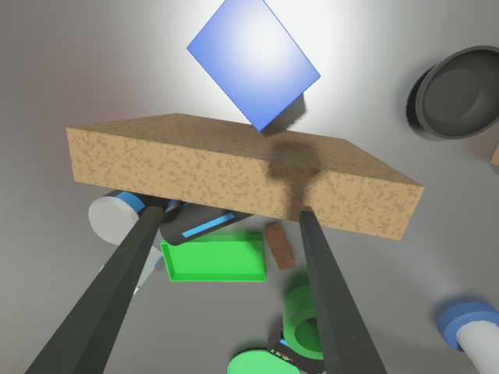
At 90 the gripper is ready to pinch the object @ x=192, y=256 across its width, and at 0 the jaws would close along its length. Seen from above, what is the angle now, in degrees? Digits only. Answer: 8
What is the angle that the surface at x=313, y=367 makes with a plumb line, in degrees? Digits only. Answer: 90
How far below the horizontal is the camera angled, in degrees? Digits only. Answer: 68
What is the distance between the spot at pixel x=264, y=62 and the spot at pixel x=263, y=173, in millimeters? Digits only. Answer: 75
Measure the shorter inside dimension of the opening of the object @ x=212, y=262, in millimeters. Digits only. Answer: 73
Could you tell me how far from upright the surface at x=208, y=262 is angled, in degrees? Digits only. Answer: 90
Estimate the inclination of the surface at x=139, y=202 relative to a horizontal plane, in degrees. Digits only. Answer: 90
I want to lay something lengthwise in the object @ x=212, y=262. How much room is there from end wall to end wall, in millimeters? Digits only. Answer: 159
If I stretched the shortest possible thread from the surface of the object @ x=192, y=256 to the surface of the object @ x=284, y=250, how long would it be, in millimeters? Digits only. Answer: 6
